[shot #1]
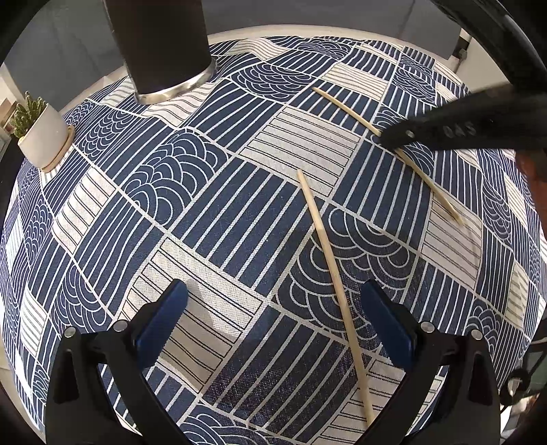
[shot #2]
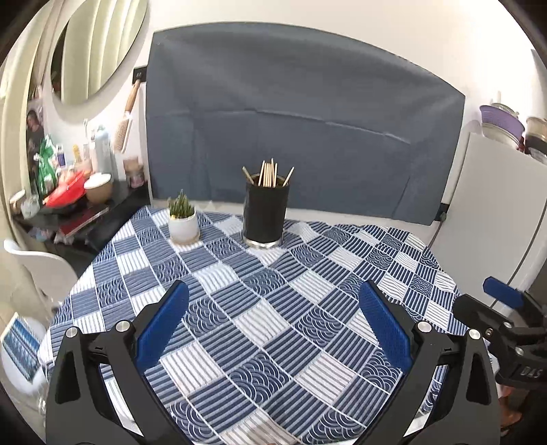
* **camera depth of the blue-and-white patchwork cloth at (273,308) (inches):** 14.7
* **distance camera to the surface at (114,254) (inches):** 16.4
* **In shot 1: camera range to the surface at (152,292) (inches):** 4.2
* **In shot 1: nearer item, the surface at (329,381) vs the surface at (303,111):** surface at (329,381)
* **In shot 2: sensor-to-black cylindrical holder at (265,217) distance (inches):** 19.6
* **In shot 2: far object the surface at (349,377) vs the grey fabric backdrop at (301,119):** grey fabric backdrop at (301,119)
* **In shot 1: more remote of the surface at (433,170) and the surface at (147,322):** surface at (433,170)
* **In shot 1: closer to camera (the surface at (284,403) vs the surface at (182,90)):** surface at (284,403)
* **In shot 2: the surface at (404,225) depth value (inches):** 30.0
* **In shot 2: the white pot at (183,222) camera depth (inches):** 18.4
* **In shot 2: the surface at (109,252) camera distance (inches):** 16.5
